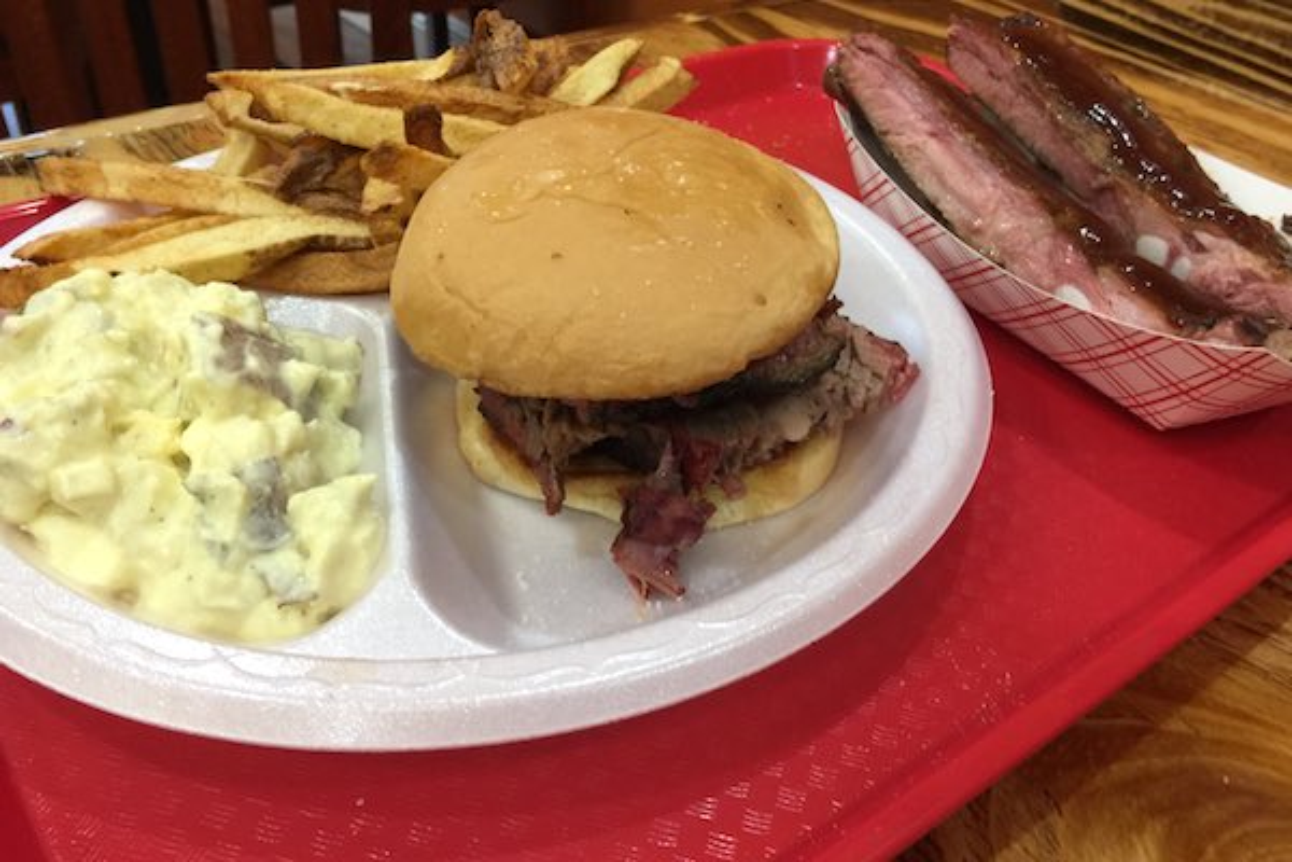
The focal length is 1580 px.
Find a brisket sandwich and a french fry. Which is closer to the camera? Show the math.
Brisket sandwich: at (640, 328), depth ≈ 35.3 cm
French fry: at (158, 186), depth ≈ 41.8 cm
Comparison: 35.3 < 41.8
Closer: brisket sandwich
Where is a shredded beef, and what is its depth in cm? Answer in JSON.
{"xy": [703, 436], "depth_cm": 38.2}
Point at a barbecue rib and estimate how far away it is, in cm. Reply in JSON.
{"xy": [1015, 201], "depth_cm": 43.6}
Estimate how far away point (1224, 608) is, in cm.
38.0
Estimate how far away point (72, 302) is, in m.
0.37
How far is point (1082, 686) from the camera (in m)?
0.36
